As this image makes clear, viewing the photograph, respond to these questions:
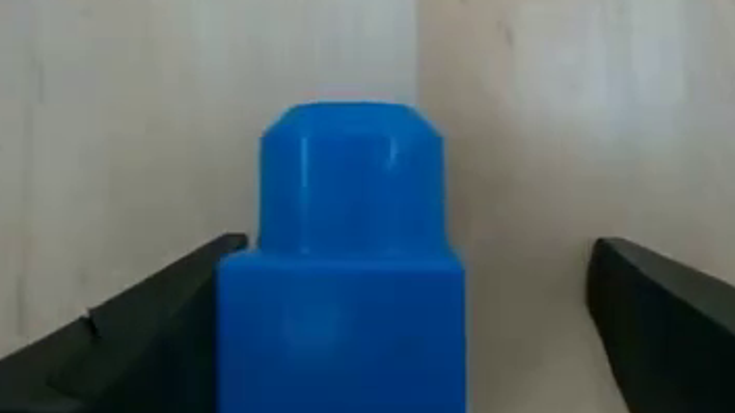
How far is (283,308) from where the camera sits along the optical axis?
0.261ft

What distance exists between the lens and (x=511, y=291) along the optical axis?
10.9 centimetres

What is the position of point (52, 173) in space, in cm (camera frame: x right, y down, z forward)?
(-5.5, -0.6, 11.7)

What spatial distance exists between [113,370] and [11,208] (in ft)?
0.22

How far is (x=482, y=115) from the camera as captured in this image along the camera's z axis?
0.11 metres

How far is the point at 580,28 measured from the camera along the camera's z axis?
106 millimetres

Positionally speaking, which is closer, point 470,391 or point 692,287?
point 692,287

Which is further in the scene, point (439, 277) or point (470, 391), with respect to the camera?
point (470, 391)

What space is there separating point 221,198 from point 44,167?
1.27 inches

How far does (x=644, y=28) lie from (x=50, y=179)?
0.10 meters

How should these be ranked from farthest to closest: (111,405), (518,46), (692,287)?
1. (518,46)
2. (692,287)
3. (111,405)

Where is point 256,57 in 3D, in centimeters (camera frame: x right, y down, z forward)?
(-1.9, -2.5, 11.2)

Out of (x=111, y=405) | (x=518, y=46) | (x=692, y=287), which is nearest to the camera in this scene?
(x=111, y=405)

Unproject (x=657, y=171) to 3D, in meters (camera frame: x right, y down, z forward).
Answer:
(0.045, -0.006, 0.106)

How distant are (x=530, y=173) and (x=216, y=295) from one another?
0.173ft

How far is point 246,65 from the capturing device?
11.2 centimetres

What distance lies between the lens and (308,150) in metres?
0.08

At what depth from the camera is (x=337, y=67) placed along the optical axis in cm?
11.0

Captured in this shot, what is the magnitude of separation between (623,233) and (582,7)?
0.04 m

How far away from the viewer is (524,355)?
11.0 centimetres

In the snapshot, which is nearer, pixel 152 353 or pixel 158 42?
pixel 152 353

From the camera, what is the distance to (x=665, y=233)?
106mm
